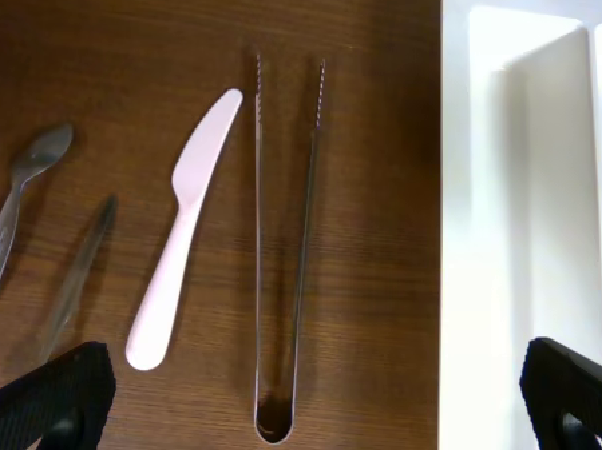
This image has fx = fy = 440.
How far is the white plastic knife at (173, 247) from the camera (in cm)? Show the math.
Actual span ~ 16.4 cm
Edges: (137, 369), (218, 100)
Apparent span = sqrt((218 - 137)**2 + (369 - 100)**2) = 281 px
Distance from the camera = focal length * actual span / apparent span = 440 * 16.4 / 281 = 25.7 cm
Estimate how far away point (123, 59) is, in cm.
27.2
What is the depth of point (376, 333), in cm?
25.9
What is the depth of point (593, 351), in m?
0.231
